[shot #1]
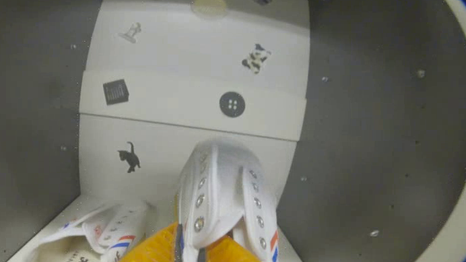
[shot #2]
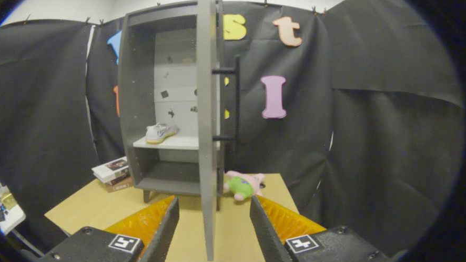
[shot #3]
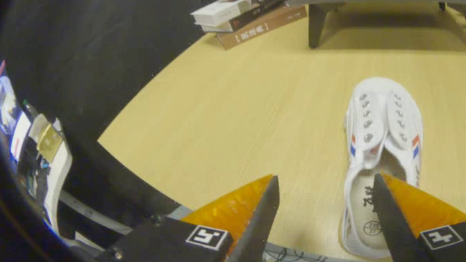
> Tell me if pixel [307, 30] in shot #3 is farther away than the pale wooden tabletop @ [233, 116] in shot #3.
yes
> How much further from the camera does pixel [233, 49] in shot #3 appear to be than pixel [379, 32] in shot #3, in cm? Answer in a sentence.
The camera's distance to pixel [233, 49] in shot #3 is greater than its distance to pixel [379, 32] in shot #3 by 18.5 cm.
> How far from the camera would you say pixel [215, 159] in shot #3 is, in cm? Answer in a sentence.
The depth of pixel [215, 159] in shot #3 is 30.1 cm.
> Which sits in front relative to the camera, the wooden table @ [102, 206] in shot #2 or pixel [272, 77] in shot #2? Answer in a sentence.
Of the wooden table @ [102, 206] in shot #2 and pixel [272, 77] in shot #2, the camera is closer to the wooden table @ [102, 206] in shot #2.
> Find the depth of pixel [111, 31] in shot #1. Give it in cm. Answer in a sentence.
The z-distance from the camera to pixel [111, 31] in shot #1 is 25.9 cm.
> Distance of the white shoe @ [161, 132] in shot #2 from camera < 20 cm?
no
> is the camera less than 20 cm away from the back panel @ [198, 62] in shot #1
no
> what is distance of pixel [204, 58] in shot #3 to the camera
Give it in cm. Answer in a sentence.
The depth of pixel [204, 58] in shot #3 is 56.8 cm.
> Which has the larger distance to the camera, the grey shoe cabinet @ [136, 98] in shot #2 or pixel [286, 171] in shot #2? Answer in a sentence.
Of the grey shoe cabinet @ [136, 98] in shot #2 and pixel [286, 171] in shot #2, the one with the larger depth is pixel [286, 171] in shot #2.
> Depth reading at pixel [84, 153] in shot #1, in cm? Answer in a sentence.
Relative to the camera, pixel [84, 153] in shot #1 sits at a depth of 27.5 cm.
